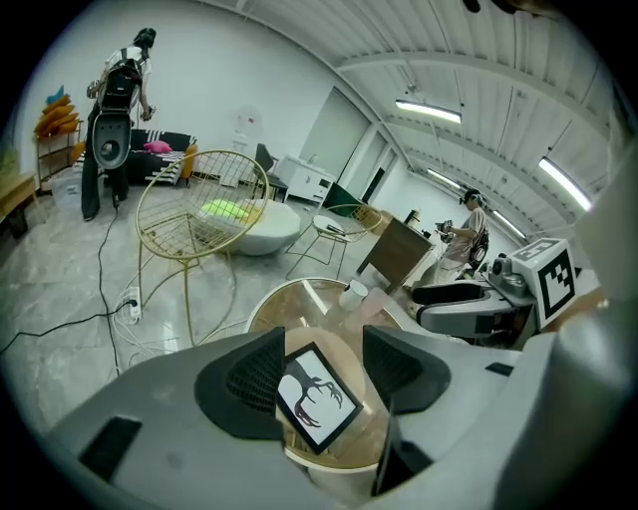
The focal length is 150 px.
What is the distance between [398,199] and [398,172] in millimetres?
1034

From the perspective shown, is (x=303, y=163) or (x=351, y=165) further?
(x=351, y=165)

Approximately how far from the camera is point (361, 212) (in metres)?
4.00

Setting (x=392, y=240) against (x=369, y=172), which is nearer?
(x=392, y=240)

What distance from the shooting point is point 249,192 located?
2.20 meters

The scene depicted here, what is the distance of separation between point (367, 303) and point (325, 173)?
287.7cm

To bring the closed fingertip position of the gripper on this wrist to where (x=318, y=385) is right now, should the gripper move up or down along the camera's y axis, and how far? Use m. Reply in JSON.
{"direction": "down", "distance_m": 0.226}

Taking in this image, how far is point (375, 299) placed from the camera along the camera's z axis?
0.50 m

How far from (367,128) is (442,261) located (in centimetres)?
372.7

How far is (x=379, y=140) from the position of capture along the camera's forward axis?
355.9cm

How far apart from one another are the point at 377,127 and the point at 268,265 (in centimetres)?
429.6

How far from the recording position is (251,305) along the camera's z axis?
2.665 feet

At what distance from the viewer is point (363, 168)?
398.0 cm

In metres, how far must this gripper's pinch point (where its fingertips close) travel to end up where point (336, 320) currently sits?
0.42

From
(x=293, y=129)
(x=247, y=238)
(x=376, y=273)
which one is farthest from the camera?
(x=293, y=129)

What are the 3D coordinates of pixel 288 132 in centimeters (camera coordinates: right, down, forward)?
(-58.7, -217.4, 221.4)

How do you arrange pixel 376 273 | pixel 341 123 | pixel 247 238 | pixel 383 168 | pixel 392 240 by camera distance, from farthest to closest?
pixel 383 168 → pixel 341 123 → pixel 376 273 → pixel 392 240 → pixel 247 238

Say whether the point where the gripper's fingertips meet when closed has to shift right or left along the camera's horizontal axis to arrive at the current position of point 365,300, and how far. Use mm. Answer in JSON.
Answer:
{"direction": "right", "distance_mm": 149}

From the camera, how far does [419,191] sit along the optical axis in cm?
472.3

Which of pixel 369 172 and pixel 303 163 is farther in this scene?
pixel 369 172

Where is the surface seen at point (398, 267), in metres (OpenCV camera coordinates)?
(0.749, 0.122, 1.379)

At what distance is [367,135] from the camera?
3.17 metres

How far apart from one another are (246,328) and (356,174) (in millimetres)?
4585

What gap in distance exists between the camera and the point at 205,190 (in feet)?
5.40

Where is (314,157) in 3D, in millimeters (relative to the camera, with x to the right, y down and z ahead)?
(-145, -1984, 2756)

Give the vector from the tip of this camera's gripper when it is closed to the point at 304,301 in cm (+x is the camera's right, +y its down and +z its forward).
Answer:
(-6.6, 10.5, 38.9)

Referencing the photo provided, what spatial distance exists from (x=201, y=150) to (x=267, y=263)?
7.226 feet
